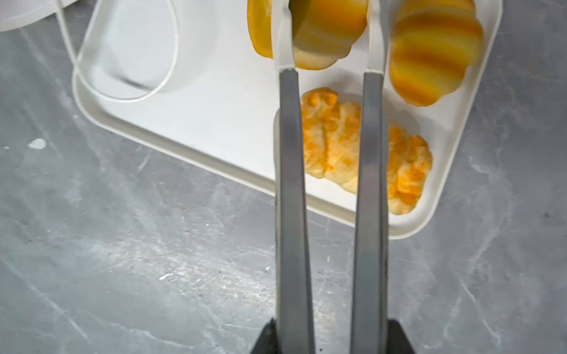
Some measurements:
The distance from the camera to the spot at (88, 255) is 30.6 cm.
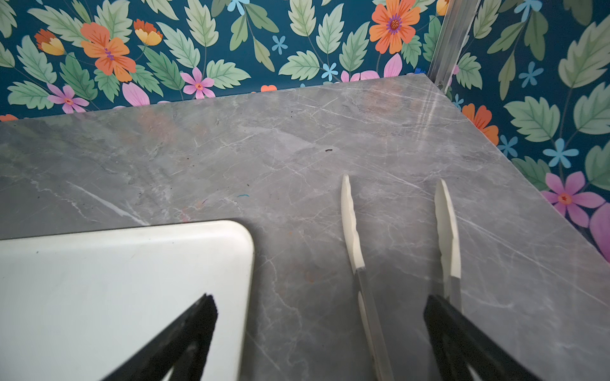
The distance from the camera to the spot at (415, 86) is 37.3 cm.
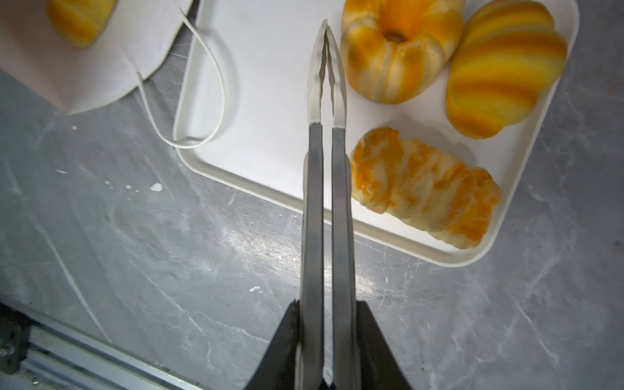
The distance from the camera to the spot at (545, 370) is 19.4 cm.
